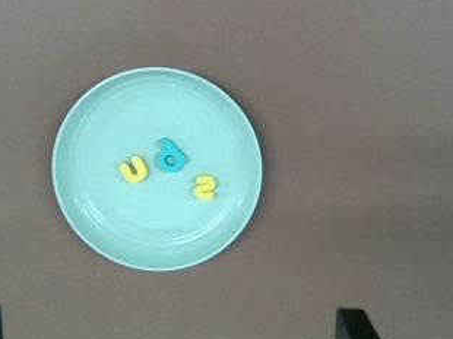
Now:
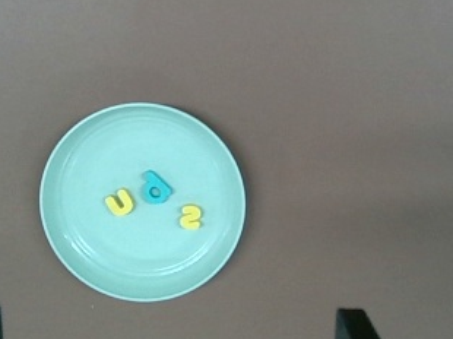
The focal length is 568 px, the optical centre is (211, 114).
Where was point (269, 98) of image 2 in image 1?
[291, 70]
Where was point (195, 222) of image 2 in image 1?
[209, 193]
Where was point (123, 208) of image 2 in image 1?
[136, 175]
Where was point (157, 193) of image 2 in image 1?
[171, 161]
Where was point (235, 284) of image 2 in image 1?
[246, 257]
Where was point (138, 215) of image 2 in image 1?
[151, 183]
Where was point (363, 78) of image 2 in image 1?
[387, 54]
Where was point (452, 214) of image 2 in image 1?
out of view
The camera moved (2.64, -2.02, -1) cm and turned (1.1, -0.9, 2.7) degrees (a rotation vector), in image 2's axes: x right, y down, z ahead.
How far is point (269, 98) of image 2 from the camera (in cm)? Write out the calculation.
In image 1: (291, 70)
Lens distortion: small
With the camera's turn undone = (291, 70) rotated by (-1.1, 0.9, -2.7) degrees = (298, 77)
Shift in x = 298 − 269 = 29 px
Pixels from centre = 298 − 211 = 87 px
Depth = (focal length × move right − pixels from centre × move ahead) / shift = (568 × 2.64 − 87 × (-1)) / 29 = (1499.52 − (-87)) / 29 = 1586.52 / 29 = 54.7 cm
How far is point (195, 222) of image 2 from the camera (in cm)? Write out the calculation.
In image 1: (209, 193)
Lens distortion: small
With the camera's turn undone = (209, 193) rotated by (-1.1, 0.9, -2.7) degrees = (222, 204)
Shift in x = 222 − 195 = 27 px
Pixels from centre = 222 − 211 = 11 px
Depth = (focal length × move right − pixels from centre × move ahead) / shift = (568 × 2.64 − 11 × (-1)) / 27 = (1499.52 − (-11)) / 27 = 1510.52 / 27 = 55.9 cm
